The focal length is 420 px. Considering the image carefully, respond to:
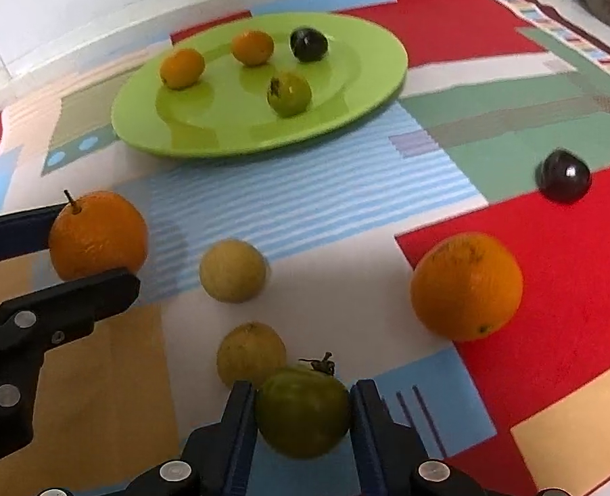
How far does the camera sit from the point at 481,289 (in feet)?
0.414

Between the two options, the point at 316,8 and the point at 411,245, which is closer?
the point at 411,245

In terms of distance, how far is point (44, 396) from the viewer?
157 mm

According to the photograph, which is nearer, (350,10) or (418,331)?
(418,331)

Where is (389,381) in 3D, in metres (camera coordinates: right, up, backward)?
(0.031, -0.049, -0.146)

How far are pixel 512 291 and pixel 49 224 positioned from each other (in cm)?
17.5

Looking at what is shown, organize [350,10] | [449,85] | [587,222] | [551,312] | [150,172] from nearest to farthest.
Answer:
1. [551,312]
2. [587,222]
3. [150,172]
4. [449,85]
5. [350,10]

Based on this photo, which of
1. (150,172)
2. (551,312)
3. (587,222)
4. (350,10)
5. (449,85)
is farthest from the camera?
(350,10)

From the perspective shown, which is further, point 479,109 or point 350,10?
point 350,10

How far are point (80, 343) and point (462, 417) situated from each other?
16.9 centimetres

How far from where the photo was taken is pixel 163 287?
7.40 inches

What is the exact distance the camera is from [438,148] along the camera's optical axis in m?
0.226

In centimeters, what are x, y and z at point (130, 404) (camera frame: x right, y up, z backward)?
(-7.2, -6.3, -15.1)

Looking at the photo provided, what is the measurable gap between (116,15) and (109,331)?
1.156 feet

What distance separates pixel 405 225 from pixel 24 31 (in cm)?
42.8

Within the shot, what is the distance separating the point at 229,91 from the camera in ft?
0.955

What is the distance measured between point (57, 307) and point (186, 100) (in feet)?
0.733

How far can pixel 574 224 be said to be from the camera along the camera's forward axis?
0.181 meters

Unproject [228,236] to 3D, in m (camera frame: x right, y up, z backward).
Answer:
(-0.038, 0.006, -0.203)

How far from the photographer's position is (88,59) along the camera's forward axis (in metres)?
0.365

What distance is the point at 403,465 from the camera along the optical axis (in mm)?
75

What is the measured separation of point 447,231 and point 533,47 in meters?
0.261

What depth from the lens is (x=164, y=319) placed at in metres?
0.176
